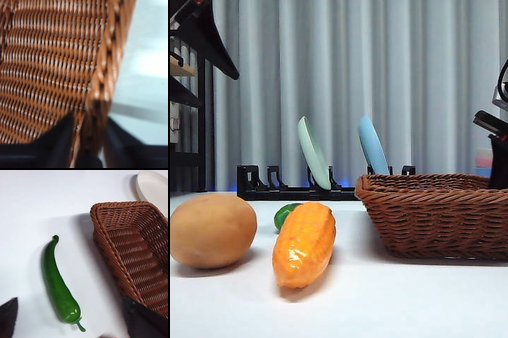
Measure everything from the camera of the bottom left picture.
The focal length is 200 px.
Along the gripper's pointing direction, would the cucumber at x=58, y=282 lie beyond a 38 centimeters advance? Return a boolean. False
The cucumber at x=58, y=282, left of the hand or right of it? Left
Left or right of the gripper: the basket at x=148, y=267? Right
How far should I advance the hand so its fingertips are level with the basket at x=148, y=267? About 284 millimeters
